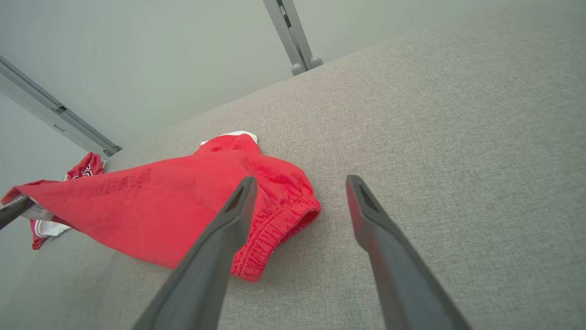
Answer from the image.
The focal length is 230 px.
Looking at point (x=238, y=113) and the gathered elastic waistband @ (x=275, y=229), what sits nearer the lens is the gathered elastic waistband @ (x=275, y=229).
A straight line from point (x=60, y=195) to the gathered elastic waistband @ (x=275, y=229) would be 241 millimetres long.
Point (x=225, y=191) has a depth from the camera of 201 millimetres.
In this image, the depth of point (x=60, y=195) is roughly 230 millimetres.
